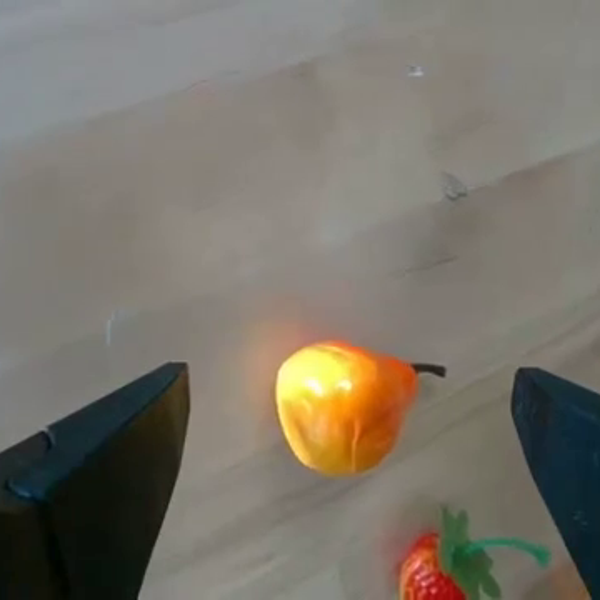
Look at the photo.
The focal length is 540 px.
**Question:** how far r the fingers from the strawberry at (435,572)
Measure in mm. Return JSON.
**Answer:** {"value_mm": 79}

